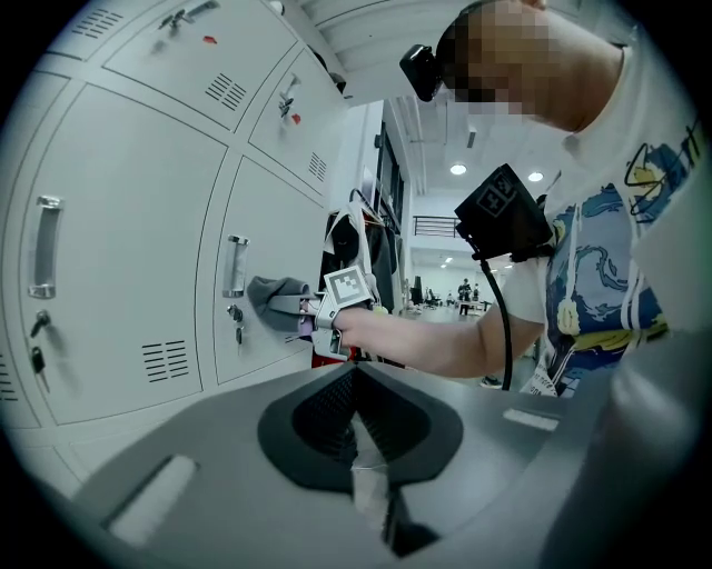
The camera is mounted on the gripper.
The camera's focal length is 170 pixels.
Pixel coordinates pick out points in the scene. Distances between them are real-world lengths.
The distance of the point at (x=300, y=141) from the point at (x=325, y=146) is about eleven centimetres.
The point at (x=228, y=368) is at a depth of twenty-five centimetres.
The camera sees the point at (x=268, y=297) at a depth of thirty centimetres.
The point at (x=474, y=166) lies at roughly three hundred eighty-one centimetres from the camera.
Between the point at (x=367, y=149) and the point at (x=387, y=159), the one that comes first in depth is the point at (x=367, y=149).
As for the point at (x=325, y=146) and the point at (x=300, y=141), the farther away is the point at (x=325, y=146).
